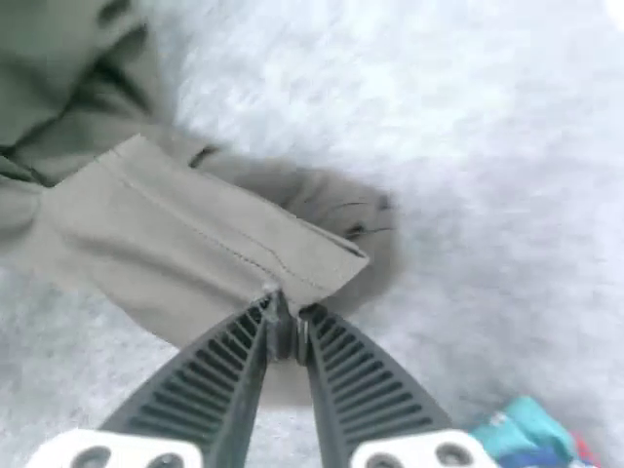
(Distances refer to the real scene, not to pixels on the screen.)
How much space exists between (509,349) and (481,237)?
81 millimetres

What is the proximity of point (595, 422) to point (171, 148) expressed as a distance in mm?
353

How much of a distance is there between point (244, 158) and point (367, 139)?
8.2 cm

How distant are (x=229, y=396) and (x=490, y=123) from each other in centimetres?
29.2

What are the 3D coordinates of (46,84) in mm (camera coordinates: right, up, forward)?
(-105, 58, 177)

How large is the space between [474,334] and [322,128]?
175mm

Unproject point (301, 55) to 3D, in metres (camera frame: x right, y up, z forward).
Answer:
(-0.005, 0.112, 0.282)

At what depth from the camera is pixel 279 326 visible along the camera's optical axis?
0.309ft

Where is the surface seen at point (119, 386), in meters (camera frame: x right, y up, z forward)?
(-0.116, -0.096, 0.272)

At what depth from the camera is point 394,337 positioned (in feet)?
0.97

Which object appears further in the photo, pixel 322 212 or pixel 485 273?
pixel 485 273

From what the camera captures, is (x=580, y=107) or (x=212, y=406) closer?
(x=212, y=406)

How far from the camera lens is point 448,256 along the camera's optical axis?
304 mm

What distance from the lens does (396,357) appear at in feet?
0.97

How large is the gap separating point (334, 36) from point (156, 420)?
0.892 ft

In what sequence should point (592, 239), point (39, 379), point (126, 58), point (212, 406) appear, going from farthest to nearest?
point (592, 239)
point (39, 379)
point (126, 58)
point (212, 406)

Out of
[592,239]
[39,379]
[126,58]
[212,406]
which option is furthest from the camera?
[592,239]

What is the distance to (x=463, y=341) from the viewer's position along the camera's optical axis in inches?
11.99

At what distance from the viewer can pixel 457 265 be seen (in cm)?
30.5

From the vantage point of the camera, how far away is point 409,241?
298 mm

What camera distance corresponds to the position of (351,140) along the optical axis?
290 millimetres

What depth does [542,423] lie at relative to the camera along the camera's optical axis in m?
0.28

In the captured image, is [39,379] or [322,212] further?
[39,379]
